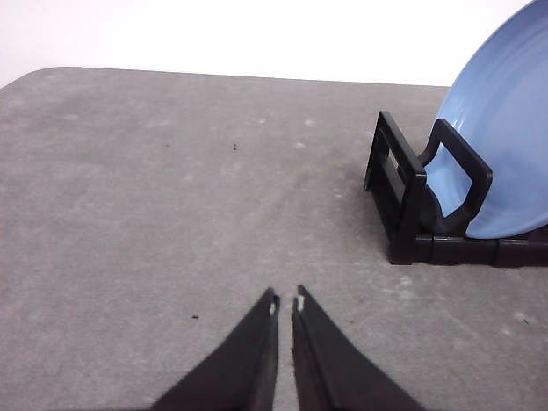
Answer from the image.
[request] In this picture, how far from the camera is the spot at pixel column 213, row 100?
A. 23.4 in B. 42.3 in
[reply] A
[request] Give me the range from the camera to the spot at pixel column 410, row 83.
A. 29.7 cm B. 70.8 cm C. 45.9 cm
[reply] B
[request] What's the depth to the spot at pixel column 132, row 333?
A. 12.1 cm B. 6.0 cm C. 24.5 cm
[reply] C
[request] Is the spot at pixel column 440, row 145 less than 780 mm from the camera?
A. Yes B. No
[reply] A
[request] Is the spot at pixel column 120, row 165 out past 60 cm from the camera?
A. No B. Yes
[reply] A
